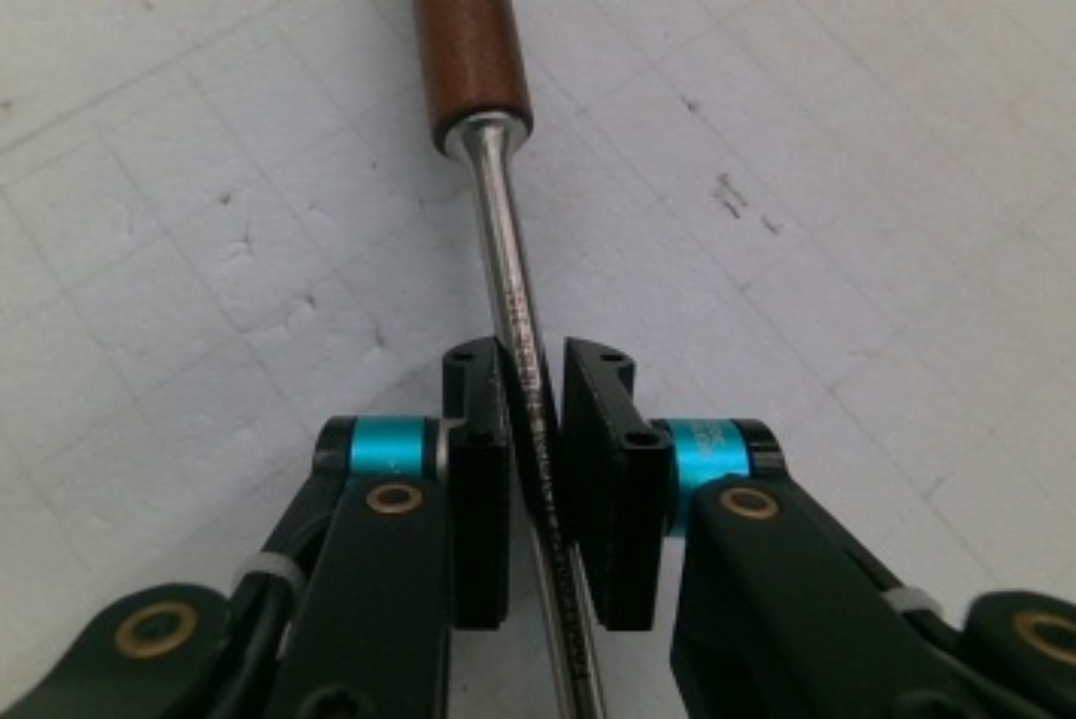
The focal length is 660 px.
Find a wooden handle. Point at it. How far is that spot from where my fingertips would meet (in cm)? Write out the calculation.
Where the fingertips would meet: pixel (526, 408), depth ~ 11.4 cm
Wooden handle: pixel (471, 59), depth ~ 9.4 cm
Ahead = object depth - fingertip depth = 9.4 - 11.4 = -2.0 cm
Right of the fingertips ~ -0.9 cm
Down from the fingertips ~ -5.1 cm
Distance = sqrt(ahead**2 + right**2 + down**2) = sqrt((-2.0)**2 + (-0.9)**2 + (-5.1)**2) = 5.6 cm
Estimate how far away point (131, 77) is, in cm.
12.5
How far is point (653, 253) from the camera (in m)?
0.124
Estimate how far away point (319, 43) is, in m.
0.130
